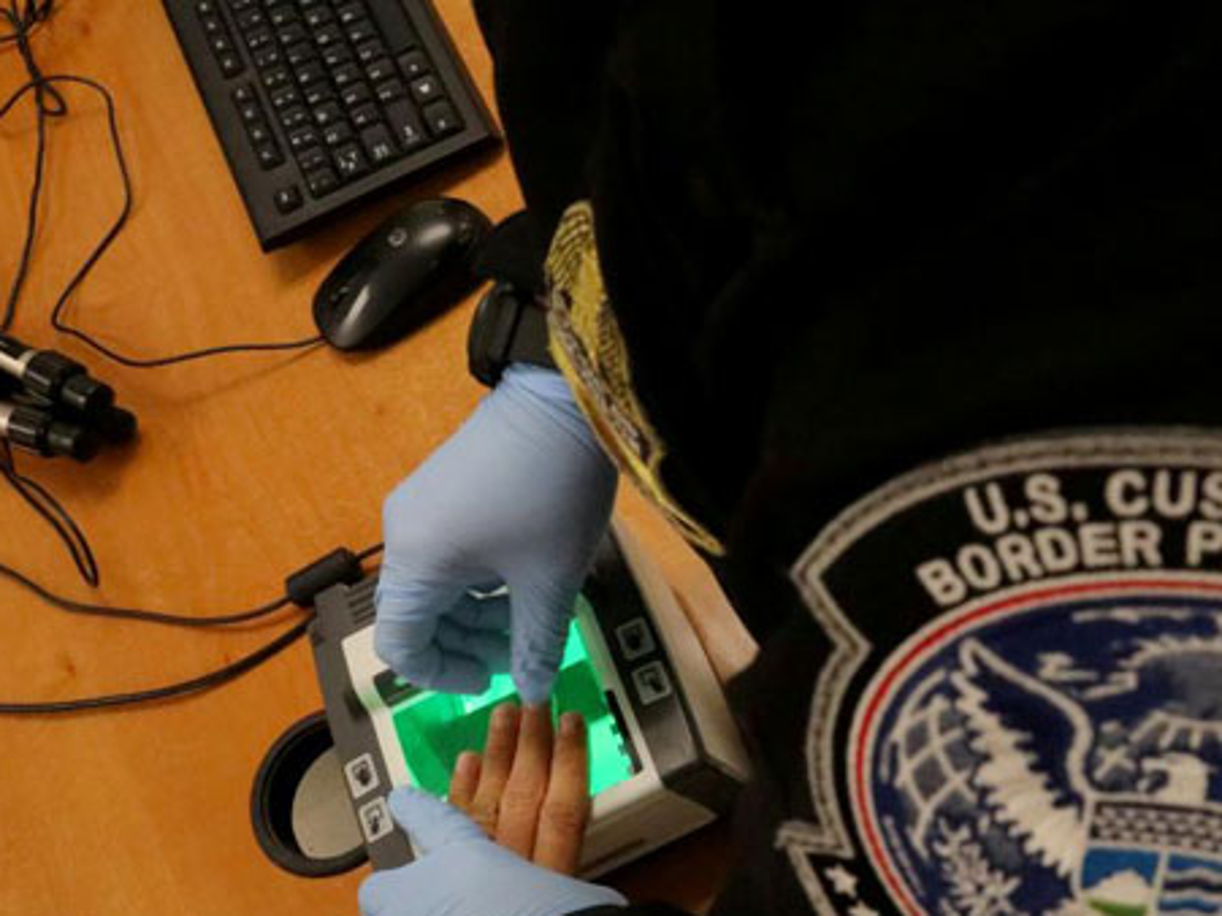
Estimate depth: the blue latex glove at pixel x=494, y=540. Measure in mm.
Roughly 676 millimetres from the viewpoint.
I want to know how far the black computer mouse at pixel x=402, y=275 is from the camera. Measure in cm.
Its depth is about 75.5 centimetres.
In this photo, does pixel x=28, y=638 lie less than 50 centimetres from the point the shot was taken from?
No.
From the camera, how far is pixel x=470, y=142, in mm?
I'd estimate 785 millimetres.
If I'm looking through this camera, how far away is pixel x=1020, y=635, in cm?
Looks like 35.6 centimetres.
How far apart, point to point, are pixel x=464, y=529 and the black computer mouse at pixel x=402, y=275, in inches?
Around 6.9 inches.
